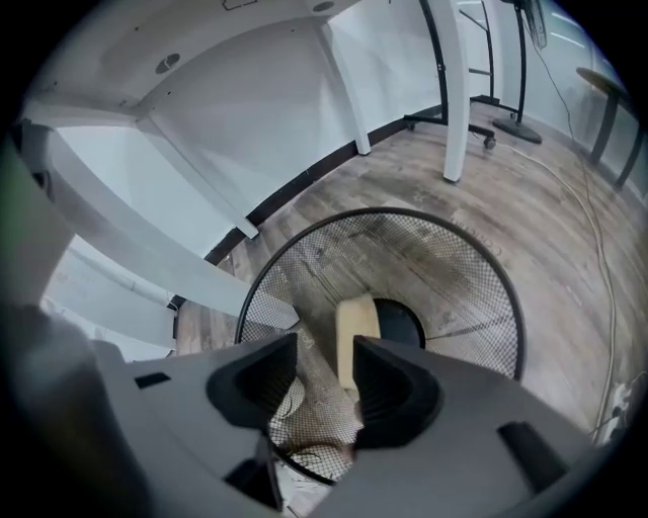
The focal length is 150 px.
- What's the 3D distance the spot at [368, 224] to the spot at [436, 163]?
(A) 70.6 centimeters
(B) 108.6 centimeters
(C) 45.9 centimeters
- C
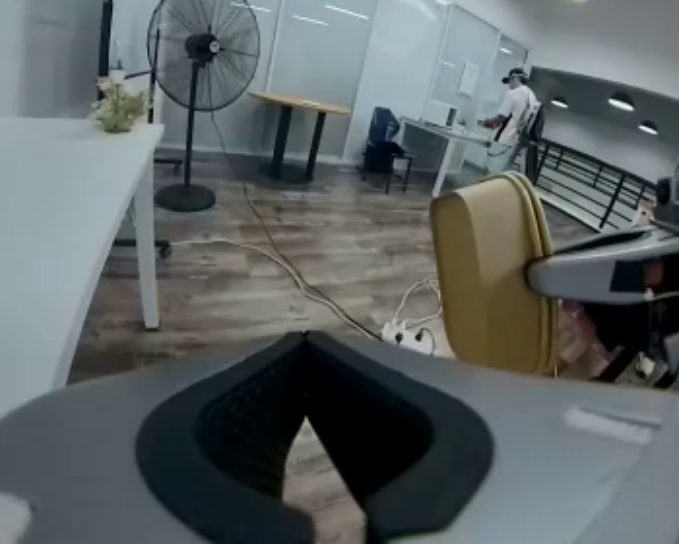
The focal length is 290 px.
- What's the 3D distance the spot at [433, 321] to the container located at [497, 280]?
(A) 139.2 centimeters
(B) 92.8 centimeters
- A
